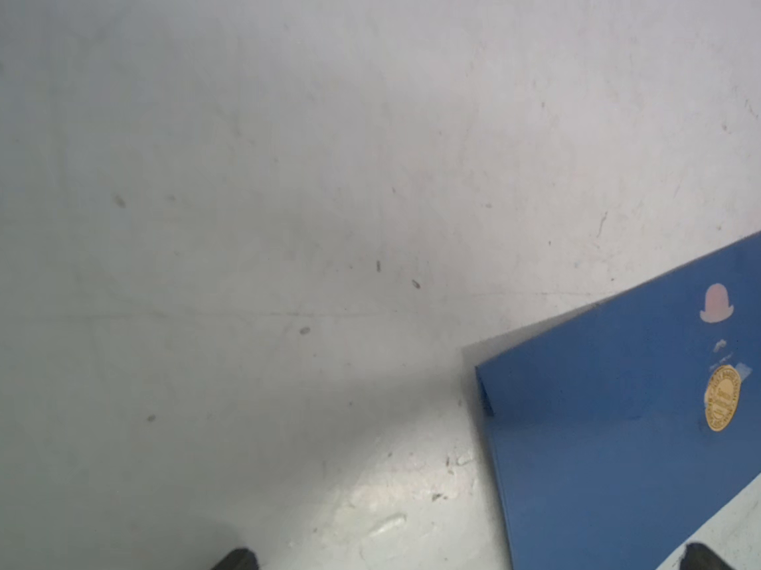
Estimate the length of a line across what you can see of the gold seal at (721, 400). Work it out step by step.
Real size ≈ 2.6 cm
Opposite edges: (719, 431), (725, 365)
Size in pixels = √((725 - 719)² + (431 - 365)²) = 66 px
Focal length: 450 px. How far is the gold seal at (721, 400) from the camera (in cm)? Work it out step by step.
Depth = focal length · real size / size in pixels = 450 · 2.6 / 66 = 17.7 cm
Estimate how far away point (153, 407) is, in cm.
8.2
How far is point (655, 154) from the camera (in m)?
0.143
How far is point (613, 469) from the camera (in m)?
0.154
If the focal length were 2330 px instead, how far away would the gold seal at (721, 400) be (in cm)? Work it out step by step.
Depth = focal length · real size / size in pixels = 2330 · 2.6 / 66 = 91.8 cm
